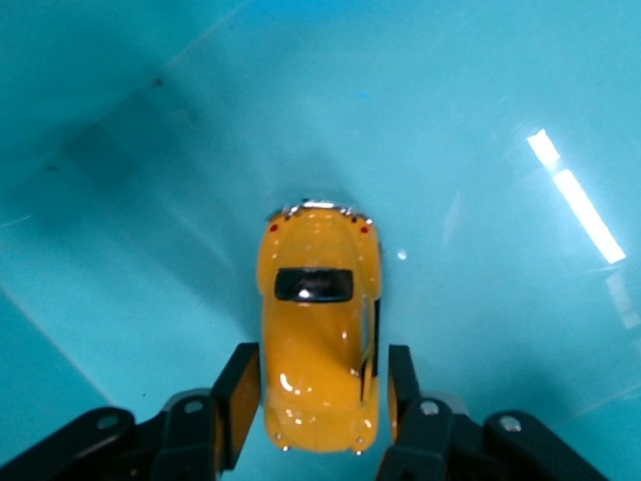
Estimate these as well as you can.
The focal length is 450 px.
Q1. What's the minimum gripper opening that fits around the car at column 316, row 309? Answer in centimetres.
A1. Something like 4.1 centimetres.

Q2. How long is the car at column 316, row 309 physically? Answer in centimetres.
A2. close to 9.0 centimetres

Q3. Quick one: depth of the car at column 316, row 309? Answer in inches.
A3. I'd estimate 5.8 inches.

